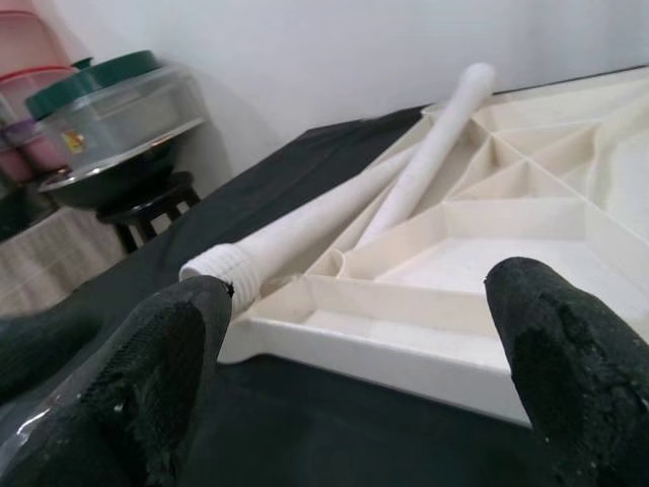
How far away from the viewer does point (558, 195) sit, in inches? 12.0in
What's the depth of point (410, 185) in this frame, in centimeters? 34.8cm
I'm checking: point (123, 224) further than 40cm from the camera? yes
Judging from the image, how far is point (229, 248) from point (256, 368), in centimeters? 8.3cm
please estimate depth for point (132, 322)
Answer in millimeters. 73mm
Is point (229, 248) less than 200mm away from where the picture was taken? no
